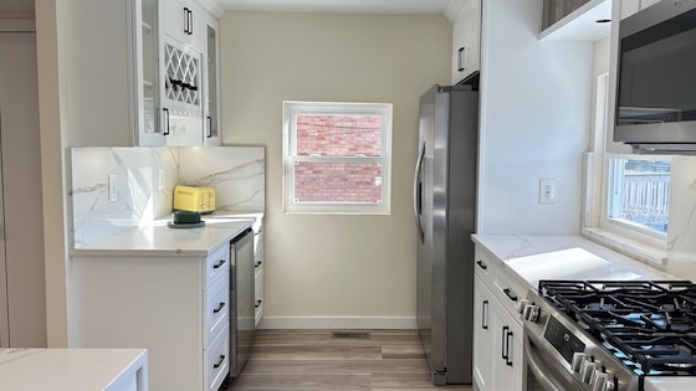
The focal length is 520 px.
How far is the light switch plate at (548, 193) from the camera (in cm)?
299.4
